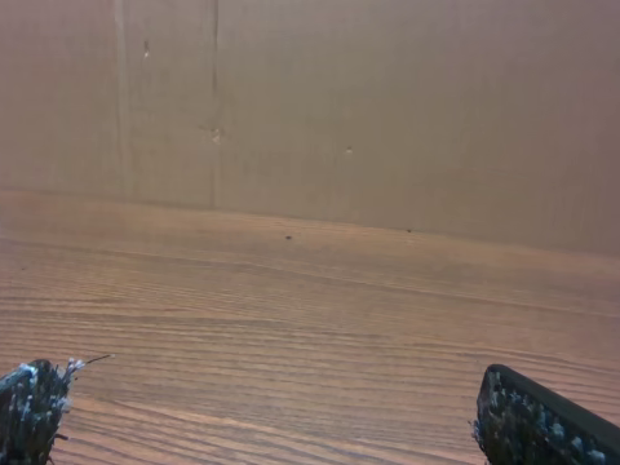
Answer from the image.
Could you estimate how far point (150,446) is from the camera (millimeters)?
It's about 275 mm away.
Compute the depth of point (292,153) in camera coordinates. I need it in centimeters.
About 60.2 cm.
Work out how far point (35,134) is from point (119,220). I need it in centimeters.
Roughly 20.6 cm in a straight line.
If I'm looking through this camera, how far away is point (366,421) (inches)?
12.4 in.
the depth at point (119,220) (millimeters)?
578 mm.
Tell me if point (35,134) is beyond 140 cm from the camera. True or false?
false
